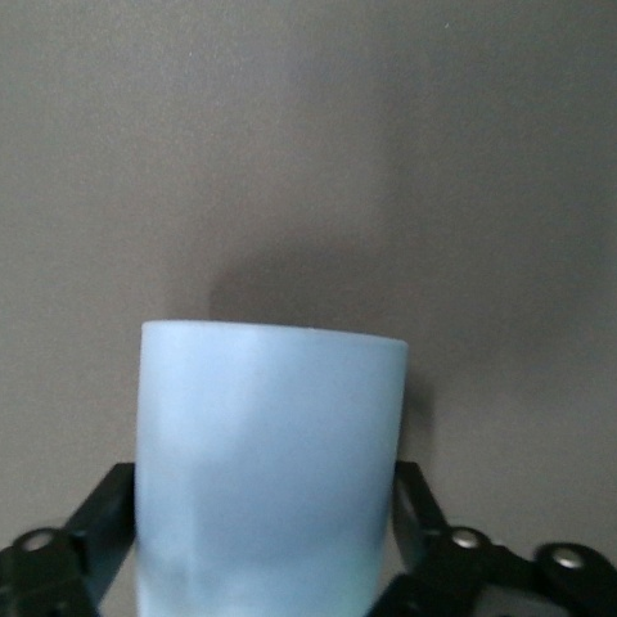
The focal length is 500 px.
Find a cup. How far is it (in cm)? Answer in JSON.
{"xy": [269, 423], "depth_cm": 10.9}
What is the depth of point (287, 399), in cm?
10.9
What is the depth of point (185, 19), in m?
0.184
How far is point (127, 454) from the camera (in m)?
0.191
